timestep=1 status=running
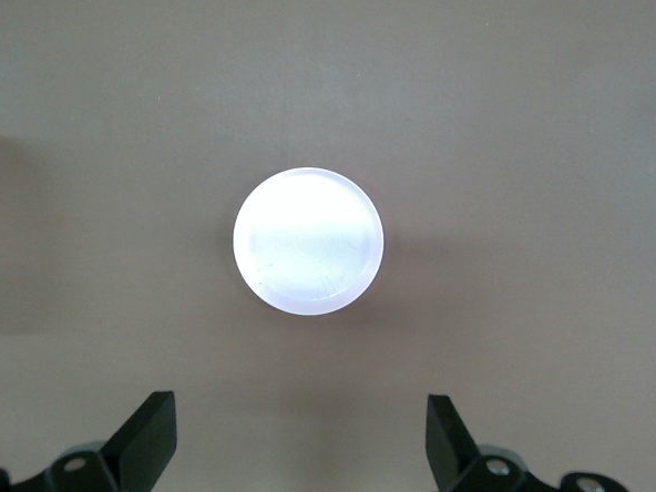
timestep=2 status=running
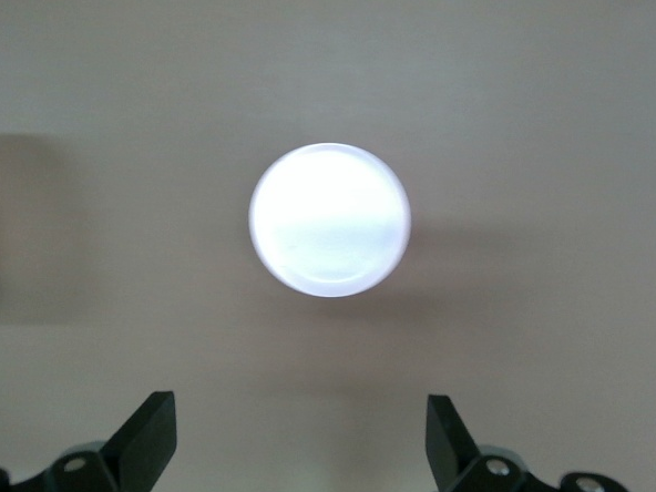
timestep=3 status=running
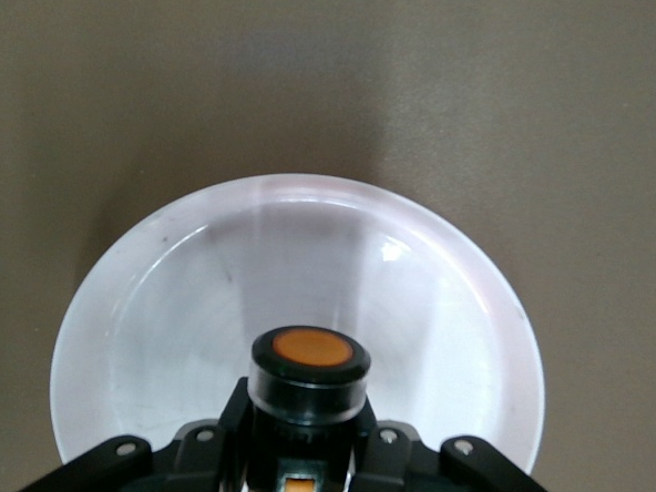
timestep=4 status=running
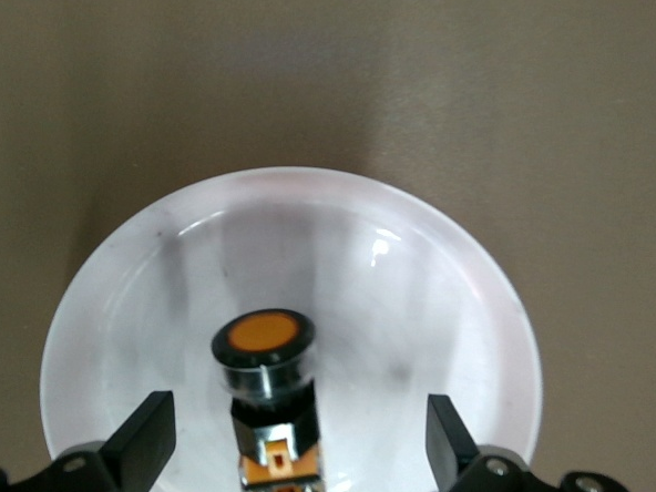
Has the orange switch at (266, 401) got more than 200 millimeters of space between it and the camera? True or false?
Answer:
false
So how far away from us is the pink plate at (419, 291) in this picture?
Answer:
164 millimeters
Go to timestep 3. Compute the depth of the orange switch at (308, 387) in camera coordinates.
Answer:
114 millimeters
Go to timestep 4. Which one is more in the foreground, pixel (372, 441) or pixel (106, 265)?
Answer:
pixel (106, 265)
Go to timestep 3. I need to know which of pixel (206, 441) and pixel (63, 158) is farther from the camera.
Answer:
pixel (63, 158)
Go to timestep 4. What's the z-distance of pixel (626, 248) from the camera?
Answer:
171 millimeters
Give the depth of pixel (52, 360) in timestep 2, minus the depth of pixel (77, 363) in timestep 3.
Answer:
447 millimeters
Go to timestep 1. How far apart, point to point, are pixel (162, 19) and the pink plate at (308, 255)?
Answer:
328 millimeters
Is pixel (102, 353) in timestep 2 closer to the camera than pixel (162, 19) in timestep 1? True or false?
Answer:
false
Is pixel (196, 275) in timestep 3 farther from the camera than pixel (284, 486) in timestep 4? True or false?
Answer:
true
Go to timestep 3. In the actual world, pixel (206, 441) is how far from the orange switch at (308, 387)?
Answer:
31 millimeters
